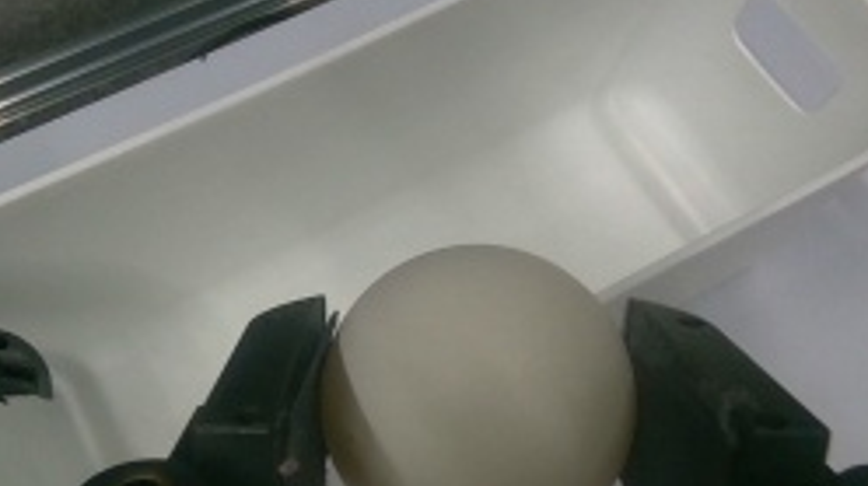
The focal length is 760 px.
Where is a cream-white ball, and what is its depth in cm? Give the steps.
Position in the image: (477, 386)
Endpoints: (323, 402), (631, 402)
Size in pixels = 631 − 323 = 308 px
Physical size ≈ 3.8 cm
Distance = focal length × physical size ÷ size in pixels = 760 × 3.8 ÷ 308 = 9.4 cm
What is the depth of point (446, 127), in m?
0.265
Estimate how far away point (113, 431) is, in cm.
26.1
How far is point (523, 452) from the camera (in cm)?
8.7
